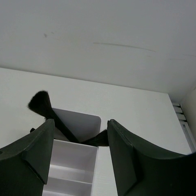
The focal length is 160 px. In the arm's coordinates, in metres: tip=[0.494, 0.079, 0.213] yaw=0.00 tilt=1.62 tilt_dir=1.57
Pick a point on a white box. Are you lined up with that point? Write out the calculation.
White box: at (72, 163)
Going straight down, the gripper lands at: (66, 190)
Gap right in the picture ≈ 0.007 m
Gap up in the picture ≈ 0.042 m
Picture right, in the arm's axes = (cos(yaw), sin(yaw)) = (cos(0.00), sin(0.00)) = (1.000, 0.000)
Picture up, in the arm's axes = (-sin(yaw), cos(yaw)) = (0.000, 1.000)
Move = gap right · picture right + gap up · picture up = 0.007 · (1.000, 0.000) + 0.042 · (0.000, 1.000) = (0.007, 0.042) m
New position = tip + move = (0.494, 0.079) + (0.007, 0.042) = (0.501, 0.121) m
Length of the move = √(0.007² + 0.042²) = 0.043 m
Lined up (within 0.02 m)? 0.043 ≥ 0.02, so no
